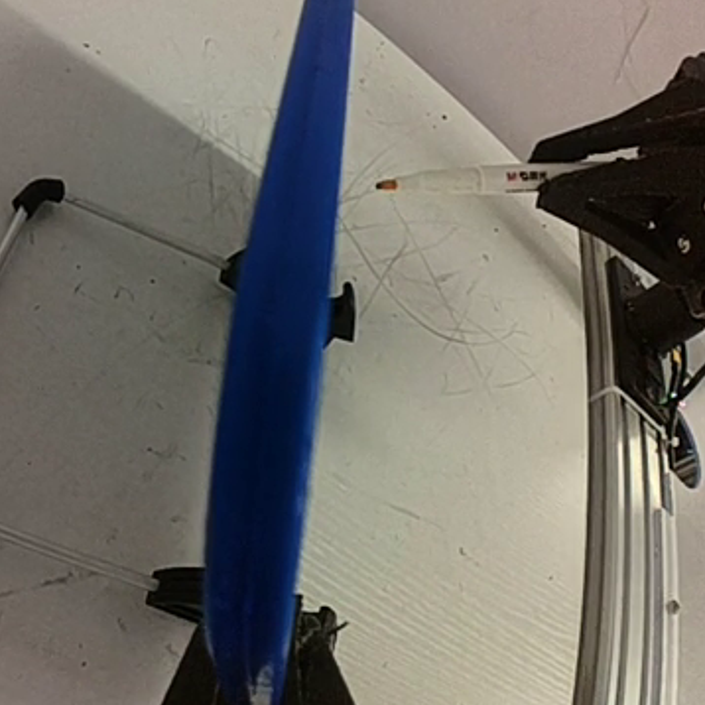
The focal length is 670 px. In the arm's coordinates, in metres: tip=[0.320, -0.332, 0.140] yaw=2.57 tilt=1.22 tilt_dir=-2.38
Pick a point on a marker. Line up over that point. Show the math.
Marker: pixel (501, 178)
Spot straight below the gripper: (37, 694)
Error right in the picture ~ 0.089 m
Error up in the picture ~ 0.155 m
Picture right, in the arm's axes = (cos(yaw), sin(yaw)) = (cos(2.57), sin(2.57)) = (-0.841, 0.541)
Picture up, in the arm's axes = (-sin(yaw), cos(yaw)) = (-0.541, -0.841)
Move = error right * picture right + error up * picture up = 0.089 * (-0.841, 0.541) + 0.155 * (-0.541, -0.841) = (-0.159, -0.082) m
New position = tip + move = (0.320, -0.332) + (-0.159, -0.082) = (0.161, -0.414) m
Length of the move = sqrt((-0.159)**2 + (-0.082)**2) = 0.179 m
Already lined up (within 0.02 m)? 0.179 >= 0.02, so no
